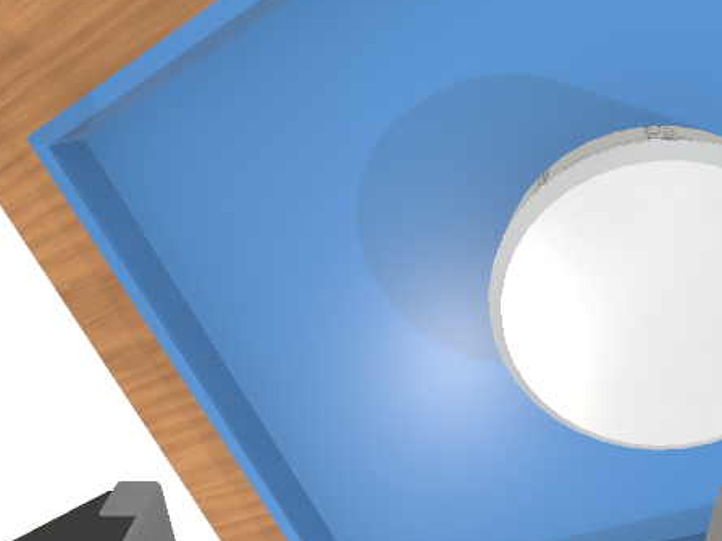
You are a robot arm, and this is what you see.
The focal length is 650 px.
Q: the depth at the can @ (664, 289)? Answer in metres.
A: 0.153 m
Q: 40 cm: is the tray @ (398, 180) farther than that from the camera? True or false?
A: False
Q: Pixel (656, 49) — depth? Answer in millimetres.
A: 168 mm
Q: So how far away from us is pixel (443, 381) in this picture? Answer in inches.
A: 8.7 in
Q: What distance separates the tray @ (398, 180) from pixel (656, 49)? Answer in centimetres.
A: 8.1 cm
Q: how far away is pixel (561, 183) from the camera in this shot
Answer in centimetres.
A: 15.6 cm
